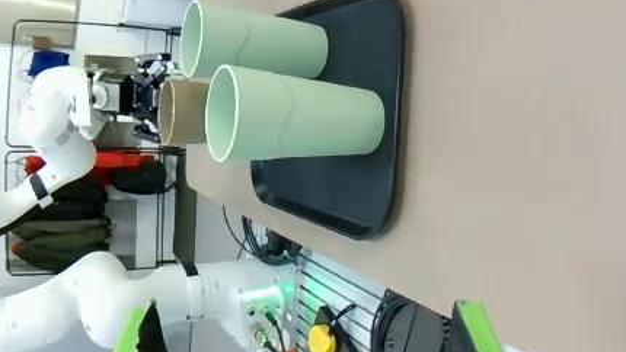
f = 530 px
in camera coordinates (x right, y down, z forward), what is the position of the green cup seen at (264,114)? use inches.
[-1.0, -1.9, 17.4]
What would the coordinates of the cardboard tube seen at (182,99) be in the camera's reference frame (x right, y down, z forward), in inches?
[-5.3, -3.5, 24.4]
